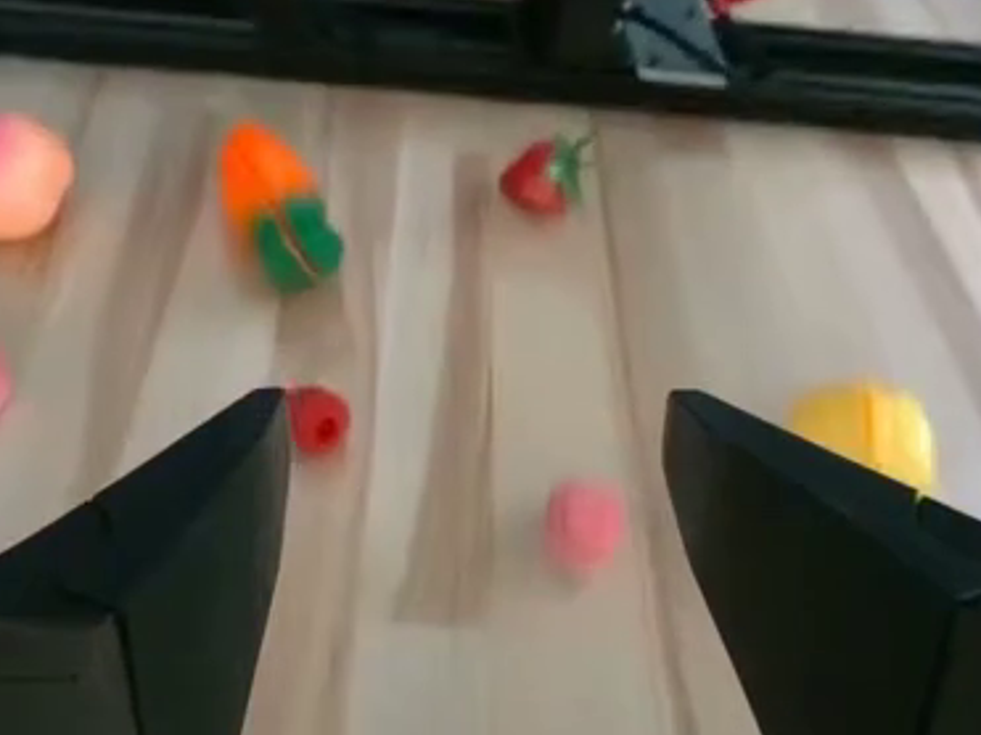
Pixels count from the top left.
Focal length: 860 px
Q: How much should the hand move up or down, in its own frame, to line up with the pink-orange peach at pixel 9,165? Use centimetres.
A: down: 2.3
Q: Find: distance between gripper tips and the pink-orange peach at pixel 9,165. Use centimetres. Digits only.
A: 29.9
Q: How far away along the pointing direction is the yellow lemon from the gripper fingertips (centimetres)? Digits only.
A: 15.1
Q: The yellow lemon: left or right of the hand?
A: right
